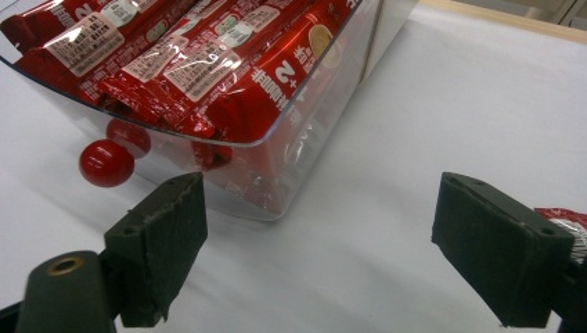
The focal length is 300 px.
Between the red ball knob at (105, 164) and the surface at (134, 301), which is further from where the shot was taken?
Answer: The red ball knob at (105, 164)
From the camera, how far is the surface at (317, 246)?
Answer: 5.0 inches
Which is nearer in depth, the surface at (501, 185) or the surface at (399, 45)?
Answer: The surface at (501, 185)
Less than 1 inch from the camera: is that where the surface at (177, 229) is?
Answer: No
